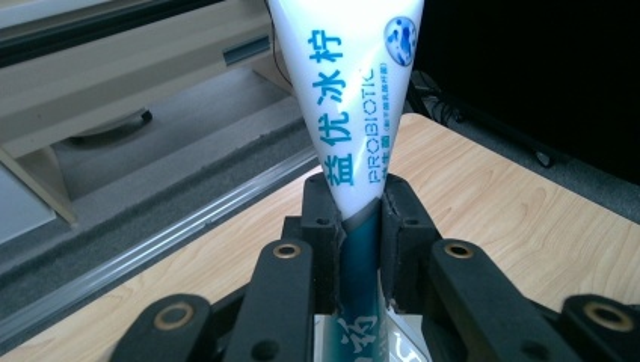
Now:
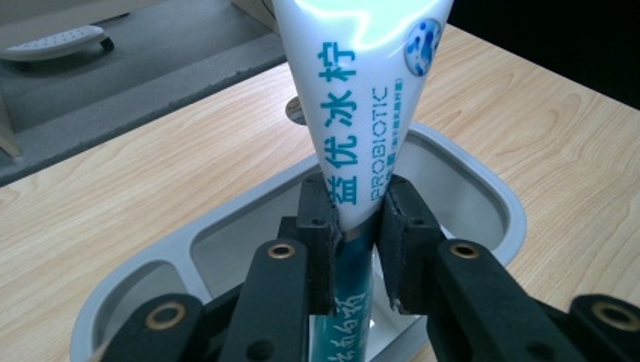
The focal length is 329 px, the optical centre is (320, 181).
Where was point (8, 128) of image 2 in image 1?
[65, 198]
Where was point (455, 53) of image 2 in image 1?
[447, 153]
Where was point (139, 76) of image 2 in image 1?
[175, 143]
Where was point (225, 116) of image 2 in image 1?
[271, 220]
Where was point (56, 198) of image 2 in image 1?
[158, 293]
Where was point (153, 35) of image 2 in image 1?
[185, 104]
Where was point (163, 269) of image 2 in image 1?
out of view
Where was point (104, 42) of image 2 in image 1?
[145, 115]
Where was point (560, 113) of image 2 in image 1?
[529, 206]
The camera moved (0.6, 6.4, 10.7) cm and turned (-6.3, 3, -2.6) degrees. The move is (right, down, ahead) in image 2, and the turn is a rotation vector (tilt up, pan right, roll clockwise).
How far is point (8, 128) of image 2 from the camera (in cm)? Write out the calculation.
Match in image 1: (65, 198)
Lens distortion: small
Corrected for the turn = (65, 198) rotated by (6.3, -3, 2.6) degrees = (36, 149)
Parallax in x = 36 - 8 = 28 px
Pixels from centre = 36 - 320 = -284 px
Depth = (focal length × move right - pixels from centre × move ahead) / parallax = (329 × 0.6 - (-284) × 10.7) / 28 = (197.4 - (-3038.8)) / 28 = 3236.2 / 28 = 115.6 cm
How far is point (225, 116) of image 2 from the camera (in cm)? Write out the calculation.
Match in image 1: (271, 220)
Lens distortion: small
Corrected for the turn = (271, 220) rotated by (6.3, -3, 2.6) degrees = (253, 181)
Parallax in y = 181 - 116 = 65 px
Pixels from centre = 181 - 181 = 0 px
Depth = (focal length × move down - pixels from centre × move ahead) / parallax = (329 × 6.4 - 0 × 10.7) / 65 = (2105.6 - 0) / 65 = 2105.6 / 65 = 32.4 cm
